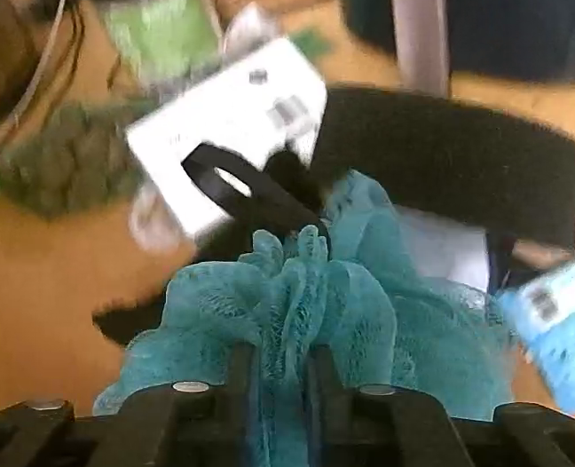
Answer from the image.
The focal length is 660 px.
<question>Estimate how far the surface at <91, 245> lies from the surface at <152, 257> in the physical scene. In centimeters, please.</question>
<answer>That's roughly 5.4 cm.</answer>
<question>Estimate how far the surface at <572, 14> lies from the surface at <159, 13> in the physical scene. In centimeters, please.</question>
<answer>That's roughly 30.3 cm.</answer>
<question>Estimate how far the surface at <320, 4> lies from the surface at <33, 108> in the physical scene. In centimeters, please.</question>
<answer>That's roughly 28.6 cm.</answer>
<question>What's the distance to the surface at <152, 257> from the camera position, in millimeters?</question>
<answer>The camera is 442 mm from the surface at <152, 257>.</answer>
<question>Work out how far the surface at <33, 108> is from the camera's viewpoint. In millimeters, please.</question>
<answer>I'd say 594 mm.</answer>
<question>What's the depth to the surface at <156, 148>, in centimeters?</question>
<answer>The surface at <156, 148> sits about 40.8 cm away.</answer>
